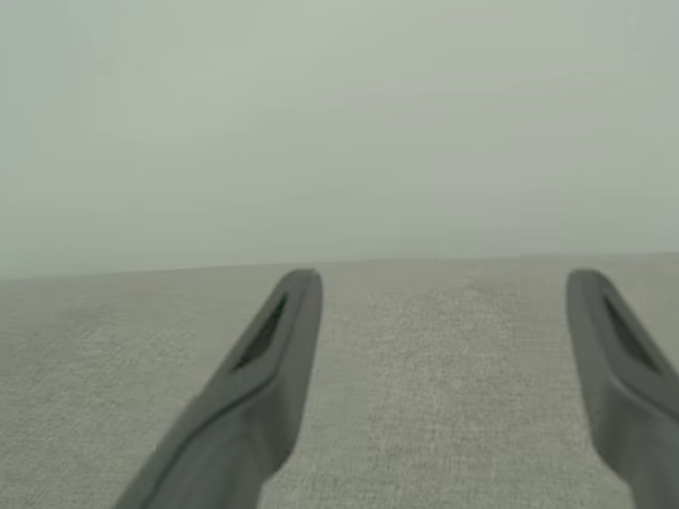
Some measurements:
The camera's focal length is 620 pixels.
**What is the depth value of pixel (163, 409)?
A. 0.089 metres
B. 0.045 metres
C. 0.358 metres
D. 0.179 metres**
C. 0.358 metres

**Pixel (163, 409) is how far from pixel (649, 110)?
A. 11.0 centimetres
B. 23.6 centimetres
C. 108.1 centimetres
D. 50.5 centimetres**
D. 50.5 centimetres

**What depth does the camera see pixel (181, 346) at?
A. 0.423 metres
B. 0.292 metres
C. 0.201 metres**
A. 0.423 metres

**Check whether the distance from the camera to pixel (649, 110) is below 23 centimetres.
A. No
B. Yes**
A. No

